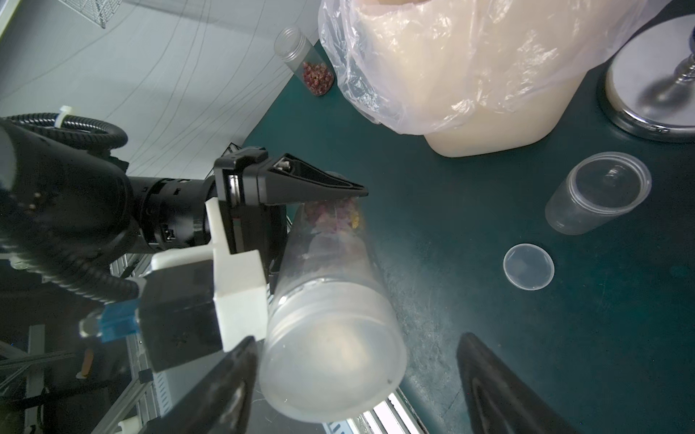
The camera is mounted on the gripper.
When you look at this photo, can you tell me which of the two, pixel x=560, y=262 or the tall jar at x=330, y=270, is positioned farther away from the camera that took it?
pixel x=560, y=262
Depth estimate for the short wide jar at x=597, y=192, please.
about 232 millimetres
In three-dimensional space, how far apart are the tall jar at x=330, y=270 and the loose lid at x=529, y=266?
about 328 millimetres
